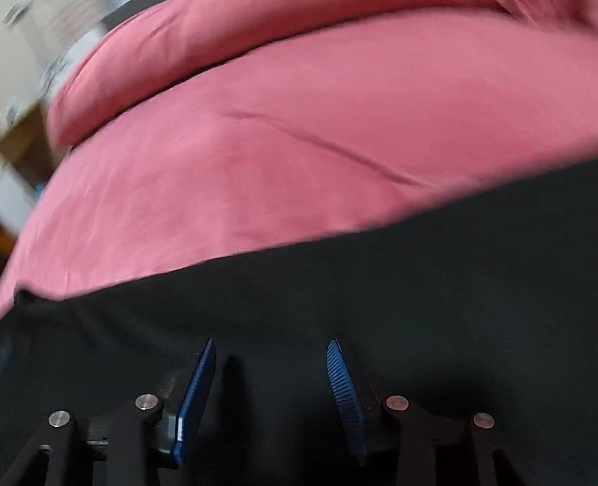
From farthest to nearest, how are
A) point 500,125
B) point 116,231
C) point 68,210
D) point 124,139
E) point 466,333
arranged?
1. point 124,139
2. point 68,210
3. point 116,231
4. point 500,125
5. point 466,333

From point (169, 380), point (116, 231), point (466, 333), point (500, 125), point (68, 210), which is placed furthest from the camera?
point (68, 210)

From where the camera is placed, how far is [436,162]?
196 millimetres

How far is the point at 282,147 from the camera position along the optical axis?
25.6 cm

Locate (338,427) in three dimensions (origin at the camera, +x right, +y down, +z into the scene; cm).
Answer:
(1.7, 7.1, 10.2)

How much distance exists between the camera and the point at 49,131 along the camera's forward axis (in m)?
0.55

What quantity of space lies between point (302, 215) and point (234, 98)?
26.0cm

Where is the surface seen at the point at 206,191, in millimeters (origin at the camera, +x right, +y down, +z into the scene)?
(-78, -45, 249)

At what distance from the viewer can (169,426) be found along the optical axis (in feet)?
0.20

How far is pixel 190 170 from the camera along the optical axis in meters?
0.28

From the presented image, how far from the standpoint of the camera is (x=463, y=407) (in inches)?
3.73

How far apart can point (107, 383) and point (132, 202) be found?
20.9 cm

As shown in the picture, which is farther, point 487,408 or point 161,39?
point 161,39

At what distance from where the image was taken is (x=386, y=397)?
0.254 feet

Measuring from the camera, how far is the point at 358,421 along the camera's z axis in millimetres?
72

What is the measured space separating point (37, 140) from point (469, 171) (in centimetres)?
251.6

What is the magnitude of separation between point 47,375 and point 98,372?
0.213 ft

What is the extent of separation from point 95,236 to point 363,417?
0.32m

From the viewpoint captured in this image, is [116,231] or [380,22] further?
[380,22]

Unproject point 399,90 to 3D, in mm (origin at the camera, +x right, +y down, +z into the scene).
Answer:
(104, -155, 270)

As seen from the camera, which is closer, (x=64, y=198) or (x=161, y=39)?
(x=64, y=198)

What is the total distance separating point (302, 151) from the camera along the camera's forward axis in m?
0.24

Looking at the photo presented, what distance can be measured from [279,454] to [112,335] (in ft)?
0.42
